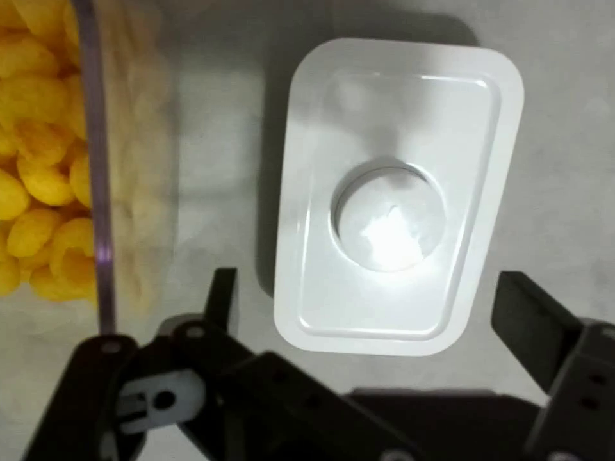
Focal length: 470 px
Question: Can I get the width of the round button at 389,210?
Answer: 5.4cm

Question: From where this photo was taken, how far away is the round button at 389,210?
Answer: 23.3cm

